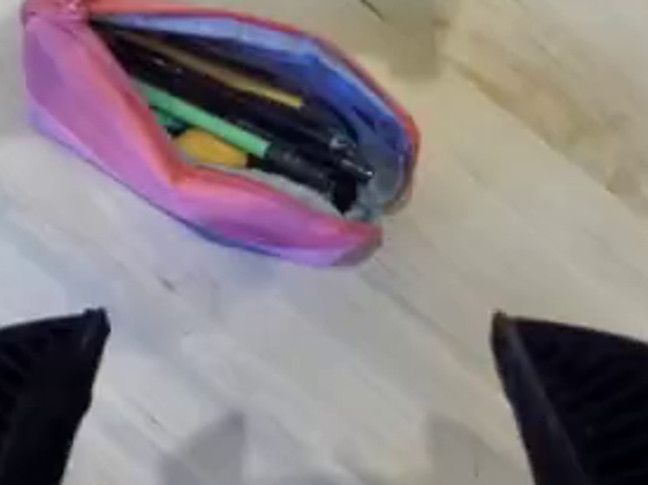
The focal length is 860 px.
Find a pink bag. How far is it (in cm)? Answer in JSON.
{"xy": [272, 217], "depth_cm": 42.3}
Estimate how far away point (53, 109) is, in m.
0.48
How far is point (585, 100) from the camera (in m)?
0.53
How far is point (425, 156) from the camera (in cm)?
51.5
